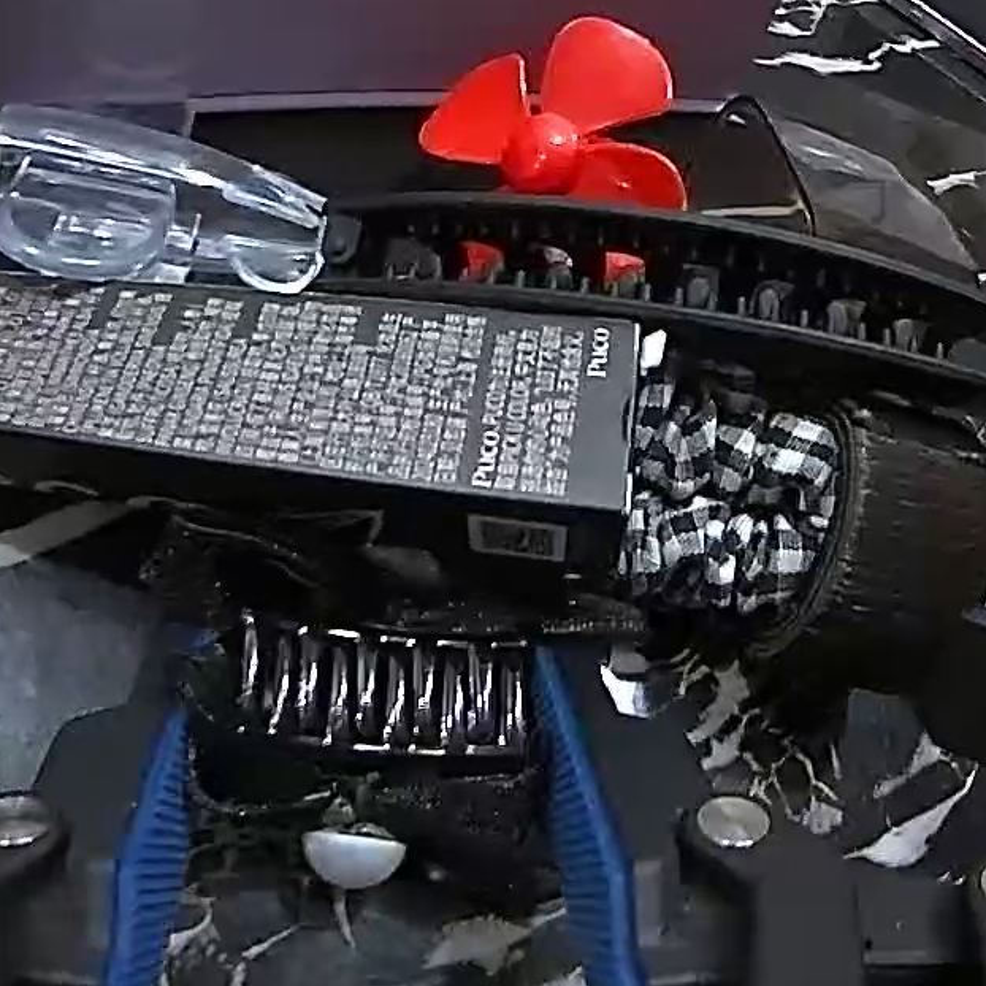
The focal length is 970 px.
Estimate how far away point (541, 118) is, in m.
0.16
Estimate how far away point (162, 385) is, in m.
0.11
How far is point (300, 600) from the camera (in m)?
0.11
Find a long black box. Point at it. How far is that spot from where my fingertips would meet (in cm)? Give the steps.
Where the fingertips would meet: pixel (359, 637), depth ≈ 13.1 cm
Long black box: pixel (476, 431), depth ≈ 10.5 cm
Ahead = object depth - fingertip depth = 10.5 - 13.1 = -2.6 cm
Right of the fingertips ≈ 1.3 cm
Down from the fingertips ≈ -3.0 cm
Distance = sqrt(ahead^2 + right^2 + down^2) = sqrt((-2.6)^2 + 1.3^2 + (-3.0)^2) = 4.2 cm
